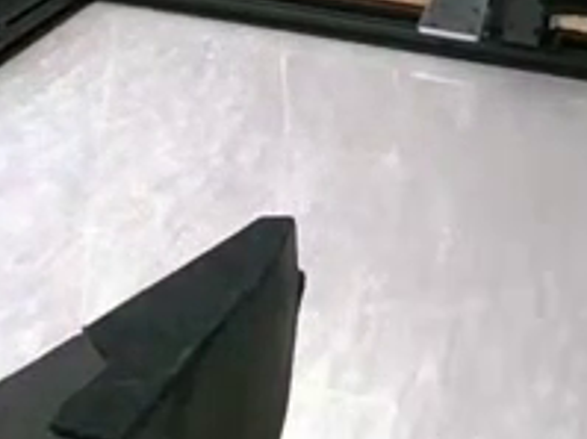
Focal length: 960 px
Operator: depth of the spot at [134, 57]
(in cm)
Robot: I'd estimate 70.1 cm.
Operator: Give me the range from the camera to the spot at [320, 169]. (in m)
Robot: I'd estimate 0.586 m.
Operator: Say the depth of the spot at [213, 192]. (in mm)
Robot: 553 mm, roughly.
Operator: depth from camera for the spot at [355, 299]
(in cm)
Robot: 47.8 cm, roughly.
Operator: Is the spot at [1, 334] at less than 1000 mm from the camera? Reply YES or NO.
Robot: YES
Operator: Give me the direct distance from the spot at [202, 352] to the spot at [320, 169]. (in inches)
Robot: 20.1 in
